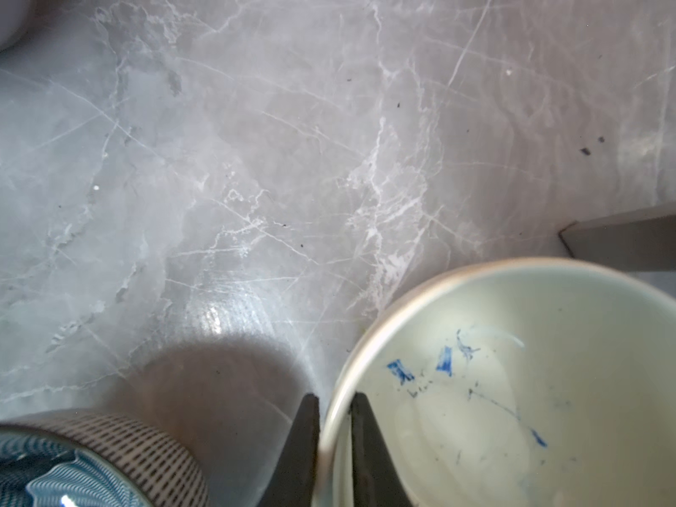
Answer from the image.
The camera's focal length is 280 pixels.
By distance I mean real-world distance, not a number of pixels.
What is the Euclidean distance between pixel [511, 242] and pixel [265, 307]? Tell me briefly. Around 12.1 cm.
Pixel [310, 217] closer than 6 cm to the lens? no
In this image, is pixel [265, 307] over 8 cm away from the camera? yes
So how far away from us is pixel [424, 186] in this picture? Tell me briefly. 13.8 cm.
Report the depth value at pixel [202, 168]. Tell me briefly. Roughly 14.2 cm from the viewpoint.
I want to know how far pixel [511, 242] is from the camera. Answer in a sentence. It's roughly 13.5 cm from the lens.
